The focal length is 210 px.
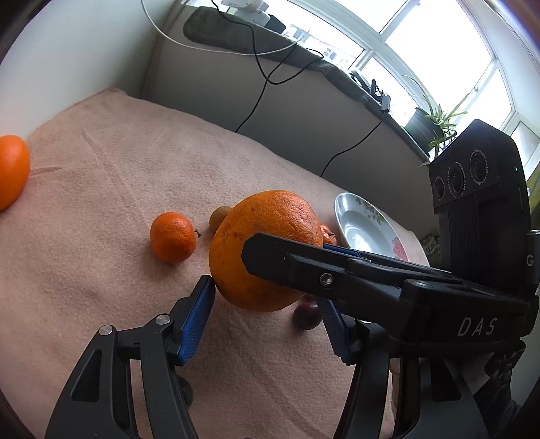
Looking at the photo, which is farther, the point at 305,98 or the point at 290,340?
the point at 305,98

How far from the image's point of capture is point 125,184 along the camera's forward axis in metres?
0.158

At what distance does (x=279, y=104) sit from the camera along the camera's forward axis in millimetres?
393

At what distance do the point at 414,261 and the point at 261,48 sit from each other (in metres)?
0.576

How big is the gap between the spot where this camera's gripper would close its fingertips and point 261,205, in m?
0.051

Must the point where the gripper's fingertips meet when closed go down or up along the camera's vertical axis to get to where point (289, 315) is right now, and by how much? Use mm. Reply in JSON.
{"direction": "down", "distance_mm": 42}

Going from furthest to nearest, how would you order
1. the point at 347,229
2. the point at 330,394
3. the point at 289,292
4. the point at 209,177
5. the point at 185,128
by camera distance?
the point at 347,229 → the point at 185,128 → the point at 209,177 → the point at 330,394 → the point at 289,292

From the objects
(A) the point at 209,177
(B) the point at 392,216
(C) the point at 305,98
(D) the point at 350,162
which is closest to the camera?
(A) the point at 209,177

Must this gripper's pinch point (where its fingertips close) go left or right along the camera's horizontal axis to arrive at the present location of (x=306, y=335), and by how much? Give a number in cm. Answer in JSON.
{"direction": "right", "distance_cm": 3.5}

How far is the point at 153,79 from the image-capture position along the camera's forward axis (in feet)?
1.101

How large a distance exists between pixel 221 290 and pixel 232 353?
56mm

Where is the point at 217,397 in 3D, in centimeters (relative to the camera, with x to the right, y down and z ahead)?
(-3.1, 11.1, 9.7)

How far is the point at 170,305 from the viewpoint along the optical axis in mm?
123

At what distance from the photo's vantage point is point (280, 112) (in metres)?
0.406

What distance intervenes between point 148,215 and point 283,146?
385 millimetres

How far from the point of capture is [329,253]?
74 mm

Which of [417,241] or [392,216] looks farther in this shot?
[392,216]

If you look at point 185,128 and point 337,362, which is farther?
point 185,128

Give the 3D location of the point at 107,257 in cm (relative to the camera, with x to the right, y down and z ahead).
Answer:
(-11.4, 2.4, 11.6)

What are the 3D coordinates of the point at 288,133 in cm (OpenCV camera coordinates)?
(5.1, -20.9, 44.2)

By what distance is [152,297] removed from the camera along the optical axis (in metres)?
0.119

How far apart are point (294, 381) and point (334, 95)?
492mm

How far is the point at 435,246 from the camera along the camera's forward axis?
2.319ft

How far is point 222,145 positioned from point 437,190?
259mm

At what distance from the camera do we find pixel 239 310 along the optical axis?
146mm

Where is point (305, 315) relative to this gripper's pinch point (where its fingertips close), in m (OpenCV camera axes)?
(0.032, 0.039, 0.025)

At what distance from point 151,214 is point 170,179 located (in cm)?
4.9
